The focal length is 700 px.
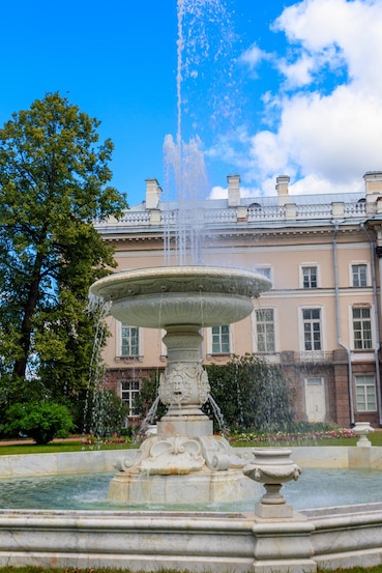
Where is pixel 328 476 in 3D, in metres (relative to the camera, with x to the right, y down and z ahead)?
(2.21, 3.04, 11.24)

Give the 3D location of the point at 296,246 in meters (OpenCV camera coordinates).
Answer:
(5.69, -2.18, 37.51)

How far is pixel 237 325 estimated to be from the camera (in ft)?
122

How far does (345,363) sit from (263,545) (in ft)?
104

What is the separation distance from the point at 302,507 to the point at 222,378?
22.8 meters

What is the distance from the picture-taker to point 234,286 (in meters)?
9.23

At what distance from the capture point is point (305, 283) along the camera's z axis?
37605 millimetres

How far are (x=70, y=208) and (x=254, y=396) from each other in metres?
11.6

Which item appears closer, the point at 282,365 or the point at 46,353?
the point at 46,353

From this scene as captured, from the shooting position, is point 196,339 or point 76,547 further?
point 196,339

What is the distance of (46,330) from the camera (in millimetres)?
24325

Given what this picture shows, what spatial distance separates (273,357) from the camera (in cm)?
3644

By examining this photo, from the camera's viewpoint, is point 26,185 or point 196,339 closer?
point 196,339

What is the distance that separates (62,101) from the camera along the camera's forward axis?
2683cm

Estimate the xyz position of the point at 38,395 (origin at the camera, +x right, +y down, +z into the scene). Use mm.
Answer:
(-5287, 3775, 24351)

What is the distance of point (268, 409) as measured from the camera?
29753mm

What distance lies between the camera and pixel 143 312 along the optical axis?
949 cm

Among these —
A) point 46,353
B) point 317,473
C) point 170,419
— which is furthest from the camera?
point 46,353

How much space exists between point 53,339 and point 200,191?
11557 millimetres

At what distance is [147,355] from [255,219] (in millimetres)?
9439

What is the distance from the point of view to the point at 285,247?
37.6 meters

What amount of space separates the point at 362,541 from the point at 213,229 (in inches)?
1217

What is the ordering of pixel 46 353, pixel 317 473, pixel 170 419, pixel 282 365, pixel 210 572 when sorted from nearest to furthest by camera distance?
pixel 210 572, pixel 170 419, pixel 317 473, pixel 46 353, pixel 282 365
